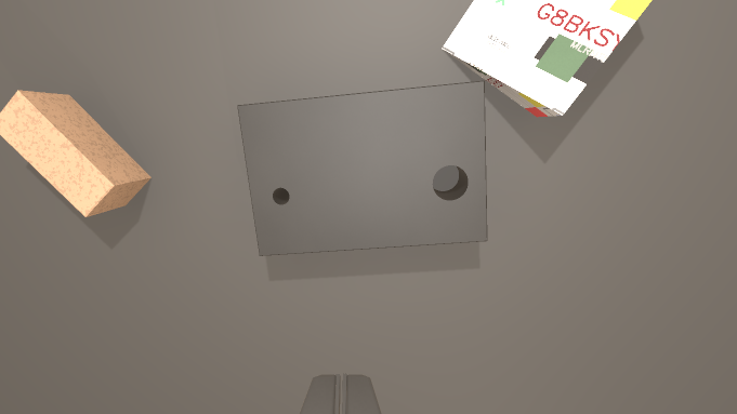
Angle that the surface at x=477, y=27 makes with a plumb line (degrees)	58
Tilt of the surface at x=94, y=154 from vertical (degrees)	0
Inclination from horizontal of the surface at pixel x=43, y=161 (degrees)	0
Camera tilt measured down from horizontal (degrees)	80
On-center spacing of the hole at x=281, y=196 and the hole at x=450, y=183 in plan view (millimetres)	91
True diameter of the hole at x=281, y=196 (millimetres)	9
